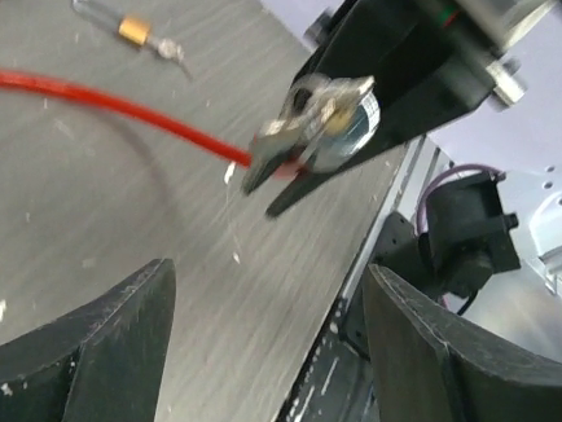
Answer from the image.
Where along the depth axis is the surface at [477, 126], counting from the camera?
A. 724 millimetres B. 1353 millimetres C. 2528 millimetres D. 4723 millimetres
A
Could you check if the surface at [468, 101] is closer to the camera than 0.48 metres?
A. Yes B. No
A
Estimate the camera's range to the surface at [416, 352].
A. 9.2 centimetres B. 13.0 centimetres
A
